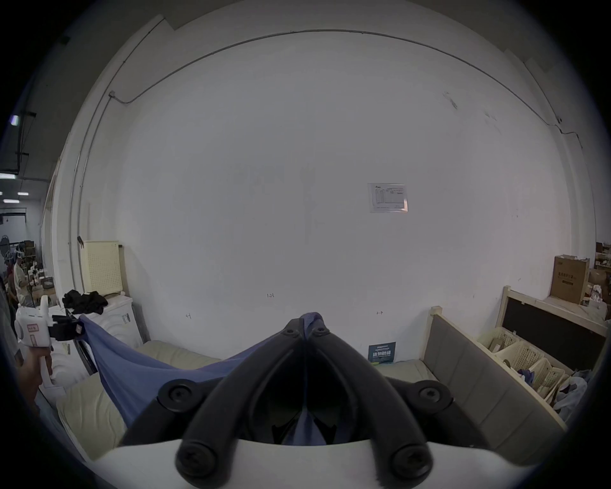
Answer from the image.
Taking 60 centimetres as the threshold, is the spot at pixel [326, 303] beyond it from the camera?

Yes.

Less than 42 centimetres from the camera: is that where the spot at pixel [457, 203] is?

No.

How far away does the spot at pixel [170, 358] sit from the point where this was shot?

83.7 centimetres.

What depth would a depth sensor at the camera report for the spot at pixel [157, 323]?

111.0 centimetres.

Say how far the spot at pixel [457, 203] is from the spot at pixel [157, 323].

241.3 centimetres.

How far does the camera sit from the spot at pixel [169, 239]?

104.7 centimetres.

